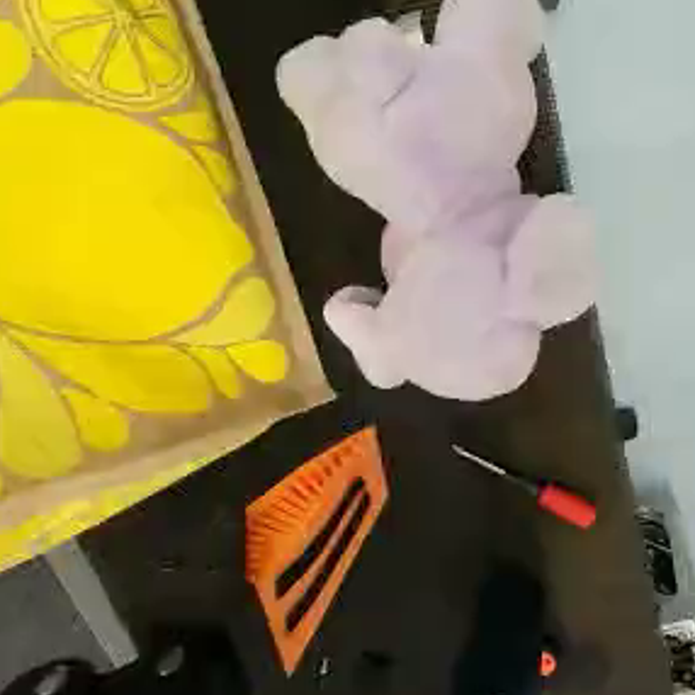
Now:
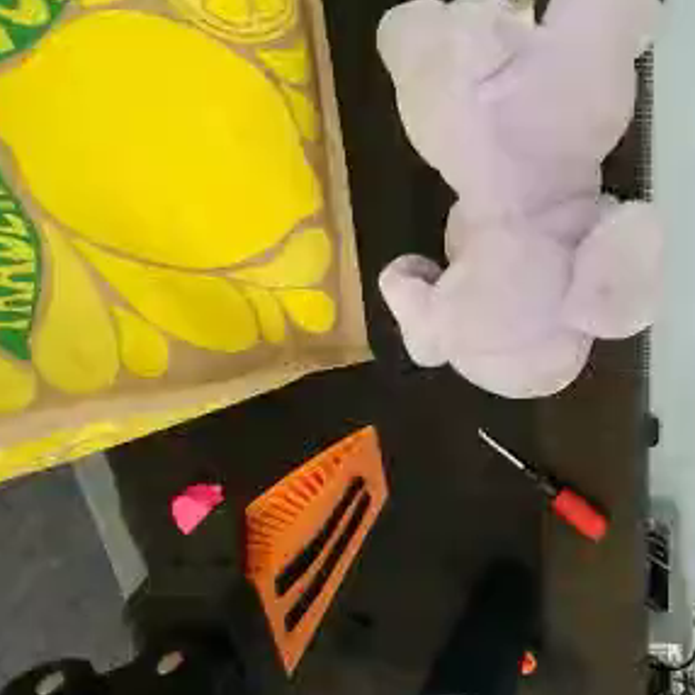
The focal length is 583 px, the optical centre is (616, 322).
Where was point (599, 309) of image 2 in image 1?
[540, 299]
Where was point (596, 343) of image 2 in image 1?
[546, 332]
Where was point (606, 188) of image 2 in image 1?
[527, 188]
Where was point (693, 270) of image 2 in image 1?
[637, 259]
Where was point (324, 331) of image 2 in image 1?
[280, 379]
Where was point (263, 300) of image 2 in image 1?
[212, 358]
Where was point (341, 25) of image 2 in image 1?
[239, 78]
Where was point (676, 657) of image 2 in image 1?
[694, 631]
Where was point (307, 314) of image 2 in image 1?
[259, 365]
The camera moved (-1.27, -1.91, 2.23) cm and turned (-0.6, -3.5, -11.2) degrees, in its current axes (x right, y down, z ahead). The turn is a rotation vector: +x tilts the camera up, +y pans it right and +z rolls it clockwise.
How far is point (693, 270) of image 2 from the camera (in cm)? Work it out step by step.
Same point in image 1: (637, 259)
Lens distortion: small
Without the rotation = (637, 259) rotated by (0.6, 3.5, 11.2) degrees = (685, 261)
Disparity in y = 261 - 270 = -9 px, too small to triangulate
Depth ≈ 117.7 cm
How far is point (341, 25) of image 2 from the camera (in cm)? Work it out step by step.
Same point in image 1: (239, 78)
Lens distortion: small
Without the rotation = (239, 78) rotated by (0.6, 3.5, 11.2) degrees = (338, 16)
Disparity in y = 16 - 25 = -9 px, too small to triangulate
Depth ≈ 47.8 cm
